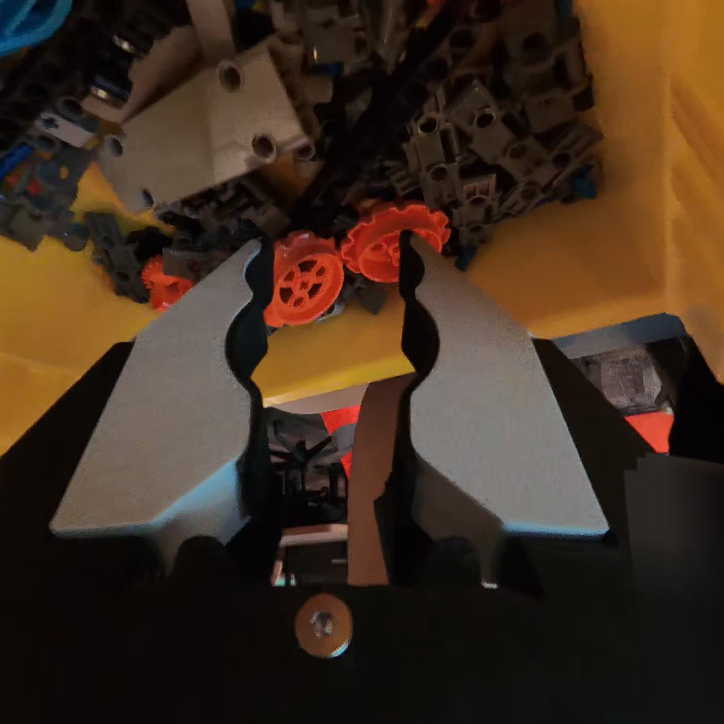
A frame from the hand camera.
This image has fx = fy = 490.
Question: closer to camera: the spot at column 325, row 260 or the spot at column 620, row 27? Answer in a sentence.
Answer: The spot at column 620, row 27 is nearer.

Question: What distance separates the small orange gear at pixel column 303, row 286 from the spot at column 193, row 330? Tell me briefly.
Answer: Around 8.5 cm, point to point.

Question: The small orange gear at pixel column 303, row 286 vs the spot at column 193, row 330: is the first one farther from the camera? Write 1 for yes and 0 for no.
Answer: 1

